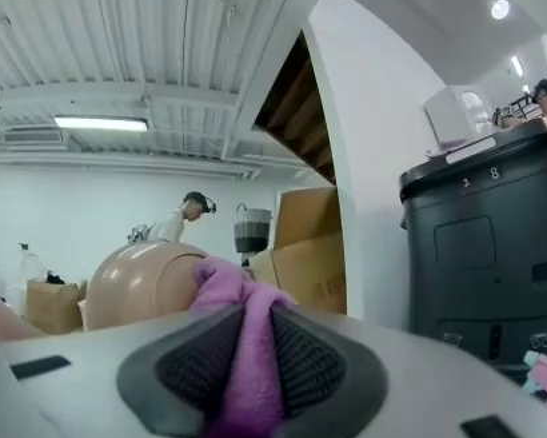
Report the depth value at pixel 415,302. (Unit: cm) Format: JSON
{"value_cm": 53.8}
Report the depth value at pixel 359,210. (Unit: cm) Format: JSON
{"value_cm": 76.2}
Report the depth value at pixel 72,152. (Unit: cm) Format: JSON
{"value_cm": 237.9}
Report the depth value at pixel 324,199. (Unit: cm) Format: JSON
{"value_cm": 86.4}
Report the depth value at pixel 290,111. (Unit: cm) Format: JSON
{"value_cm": 213.7}
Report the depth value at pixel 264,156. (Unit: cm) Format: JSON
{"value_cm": 316.9}
